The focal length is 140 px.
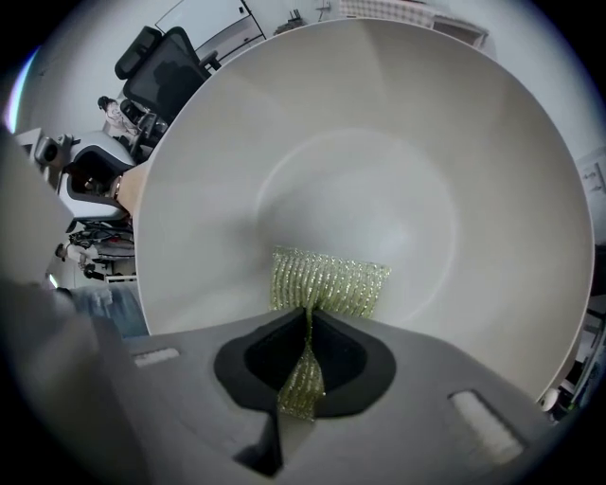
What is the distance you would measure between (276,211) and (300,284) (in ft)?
0.24

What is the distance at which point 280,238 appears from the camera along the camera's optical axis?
13.9 cm

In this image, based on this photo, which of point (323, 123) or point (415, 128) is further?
point (323, 123)

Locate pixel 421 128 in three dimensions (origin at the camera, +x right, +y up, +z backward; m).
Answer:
(0.105, 0.100, -0.089)

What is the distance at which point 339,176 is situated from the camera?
0.431ft

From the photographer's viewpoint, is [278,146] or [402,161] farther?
[278,146]

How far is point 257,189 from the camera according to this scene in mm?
142

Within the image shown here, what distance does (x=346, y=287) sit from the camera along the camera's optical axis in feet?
0.39

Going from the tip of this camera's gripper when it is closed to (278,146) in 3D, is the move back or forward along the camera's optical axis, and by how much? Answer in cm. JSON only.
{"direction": "forward", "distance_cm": 2.9}

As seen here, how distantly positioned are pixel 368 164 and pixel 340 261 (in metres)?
0.10

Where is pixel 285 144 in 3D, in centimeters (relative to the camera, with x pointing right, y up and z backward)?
(-2.1, 10.0, -13.5)

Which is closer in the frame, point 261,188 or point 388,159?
point 388,159

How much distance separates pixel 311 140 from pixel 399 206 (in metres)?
0.11

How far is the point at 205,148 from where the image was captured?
108 millimetres

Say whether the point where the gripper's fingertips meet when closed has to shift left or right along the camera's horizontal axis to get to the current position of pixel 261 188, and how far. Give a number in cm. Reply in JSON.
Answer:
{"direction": "left", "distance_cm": 3.9}

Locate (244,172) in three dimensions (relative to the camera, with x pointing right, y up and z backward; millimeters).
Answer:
(-63, 69, -136)

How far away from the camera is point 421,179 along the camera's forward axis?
10.3 cm

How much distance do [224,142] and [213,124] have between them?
0.80 inches

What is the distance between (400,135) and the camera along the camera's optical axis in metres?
0.10

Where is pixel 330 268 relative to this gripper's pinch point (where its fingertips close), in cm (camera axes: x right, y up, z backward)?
(2.9, 2.8, -1.3)

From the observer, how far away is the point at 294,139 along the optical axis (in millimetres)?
134

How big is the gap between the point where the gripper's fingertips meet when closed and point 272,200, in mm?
102

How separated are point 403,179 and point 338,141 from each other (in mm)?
74

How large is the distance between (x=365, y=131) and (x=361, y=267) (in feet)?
0.44

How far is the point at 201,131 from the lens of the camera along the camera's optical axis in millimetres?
96
